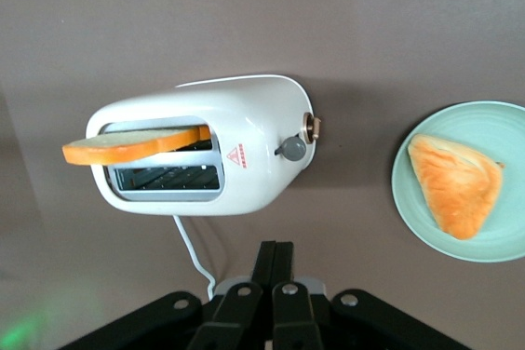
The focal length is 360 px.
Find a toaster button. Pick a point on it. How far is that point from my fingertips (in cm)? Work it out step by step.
Where the fingertips would meet: pixel (279, 253), depth ≈ 15.5 cm
Toaster button: pixel (293, 148), depth ≈ 34.2 cm
Ahead = object depth - fingertip depth = 34.2 - 15.5 = 18.7 cm
Right of the fingertips ≈ 0.2 cm
Down from the fingertips ≈ -3.6 cm
Distance = sqrt(ahead^2 + right^2 + down^2) = sqrt(18.7^2 + 0.2^2 + (-3.6)^2) = 19.0 cm
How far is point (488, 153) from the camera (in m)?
0.42
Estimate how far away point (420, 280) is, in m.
0.48
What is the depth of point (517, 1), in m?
0.38
